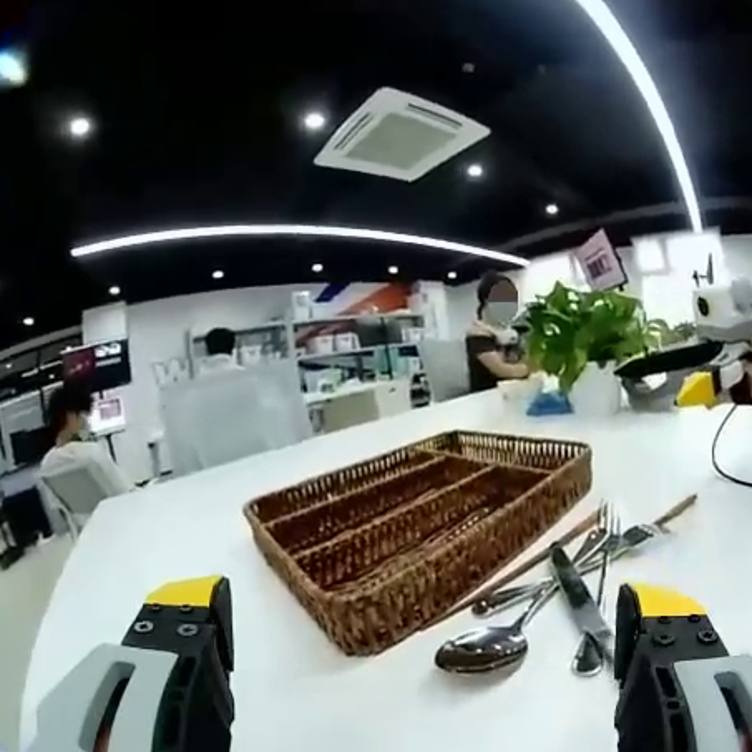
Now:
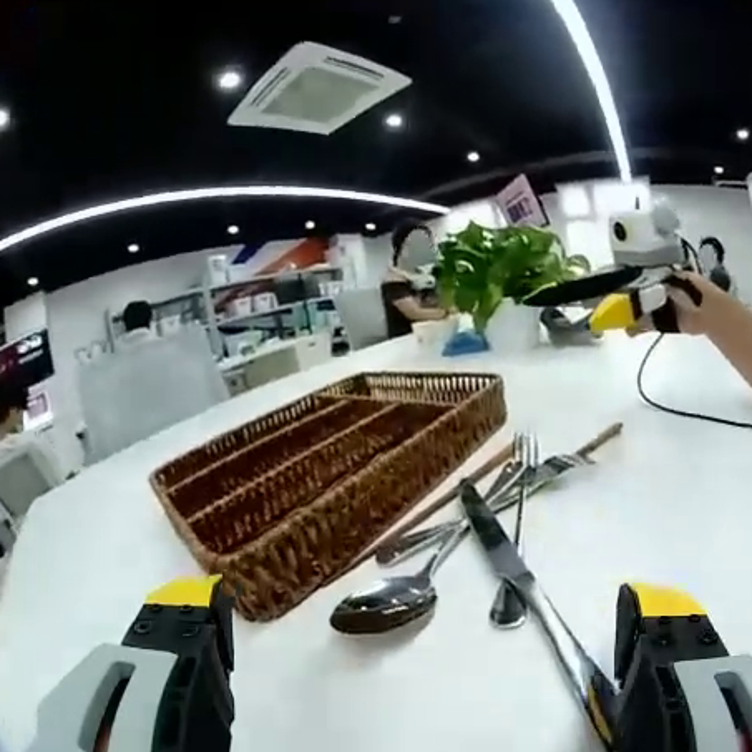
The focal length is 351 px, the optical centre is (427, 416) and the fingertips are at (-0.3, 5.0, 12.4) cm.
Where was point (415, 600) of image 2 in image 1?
[509, 647]
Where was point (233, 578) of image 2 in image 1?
[343, 614]
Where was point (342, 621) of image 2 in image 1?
[446, 660]
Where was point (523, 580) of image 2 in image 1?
[603, 635]
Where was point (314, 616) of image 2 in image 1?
[417, 654]
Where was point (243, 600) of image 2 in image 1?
[346, 635]
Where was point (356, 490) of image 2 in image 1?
[463, 548]
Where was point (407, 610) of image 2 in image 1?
[502, 655]
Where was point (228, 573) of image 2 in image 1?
[341, 611]
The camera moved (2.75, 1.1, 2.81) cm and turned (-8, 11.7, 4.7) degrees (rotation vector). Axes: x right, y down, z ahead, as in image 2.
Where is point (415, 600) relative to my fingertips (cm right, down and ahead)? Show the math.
Match in image 1: (509, 647)
Lens distortion: too large to triangulate
Depth ~ 15.8 cm
Right of the camera ~ -0.6 cm
Down from the camera ~ 9.1 cm
Offset = (right, down, depth) - fingertips = (-0.6, 9.1, 15.8) - (-0.3, 5.0, 12.4) = (-0.3, 4.1, 3.4) cm
Would the fingertips close on that exact spot? no
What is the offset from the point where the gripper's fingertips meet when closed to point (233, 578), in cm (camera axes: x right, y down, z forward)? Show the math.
Match in image 1: (343, 614)
Lens distortion: too large to triangulate
Depth ~ 15.5 cm
Right of the camera ~ -10.6 cm
Down from the camera ~ 8.8 cm
Offset = (right, down, depth) - fingertips = (-10.6, 8.8, 15.5) - (-0.3, 5.0, 12.4) = (-10.3, 3.8, 3.1) cm
Would the fingertips close on that exact spot? no
